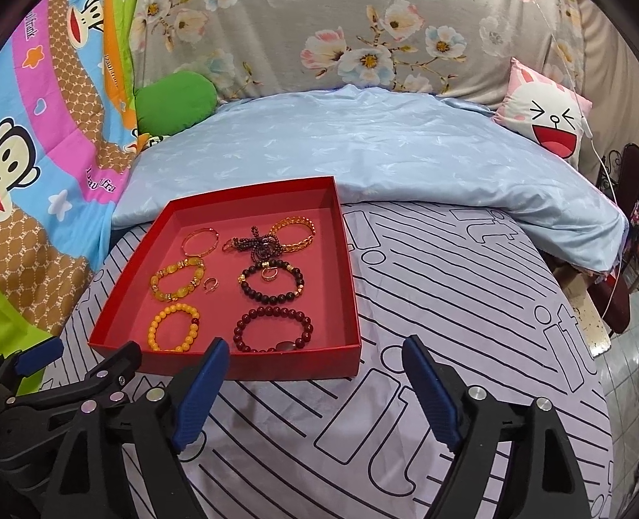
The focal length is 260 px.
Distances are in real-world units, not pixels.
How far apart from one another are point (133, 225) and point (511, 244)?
2.022 ft

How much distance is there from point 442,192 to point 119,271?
1.576 ft

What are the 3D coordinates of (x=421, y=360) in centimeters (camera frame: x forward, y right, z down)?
(8.7, 3.8, 3.7)

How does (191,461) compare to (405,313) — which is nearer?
(191,461)

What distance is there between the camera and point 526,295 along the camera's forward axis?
215mm

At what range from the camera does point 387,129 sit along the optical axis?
519mm

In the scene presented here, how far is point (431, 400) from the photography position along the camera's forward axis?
2.89 inches

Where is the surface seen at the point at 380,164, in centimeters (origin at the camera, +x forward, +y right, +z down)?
(37.4, 9.3, -14.6)

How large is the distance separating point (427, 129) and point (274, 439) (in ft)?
2.185

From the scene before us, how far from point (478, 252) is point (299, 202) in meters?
0.238

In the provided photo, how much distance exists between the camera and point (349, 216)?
0.334 metres

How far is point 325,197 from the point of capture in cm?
34.2

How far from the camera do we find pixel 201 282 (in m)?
0.269

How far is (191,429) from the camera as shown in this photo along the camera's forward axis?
0.062 meters

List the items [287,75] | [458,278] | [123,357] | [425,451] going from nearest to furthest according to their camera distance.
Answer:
[123,357] → [425,451] → [458,278] → [287,75]

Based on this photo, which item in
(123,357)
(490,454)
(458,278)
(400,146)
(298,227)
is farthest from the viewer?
(400,146)

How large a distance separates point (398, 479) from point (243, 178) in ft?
1.342

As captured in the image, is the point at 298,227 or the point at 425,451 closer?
the point at 425,451

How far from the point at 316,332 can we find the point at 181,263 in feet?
0.631

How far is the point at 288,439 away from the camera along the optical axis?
15.0 centimetres

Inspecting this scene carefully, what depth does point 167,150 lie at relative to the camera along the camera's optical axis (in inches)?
23.07

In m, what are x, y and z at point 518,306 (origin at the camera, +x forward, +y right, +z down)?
(0.208, 0.206, 0.045)

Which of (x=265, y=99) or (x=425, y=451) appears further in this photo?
(x=265, y=99)
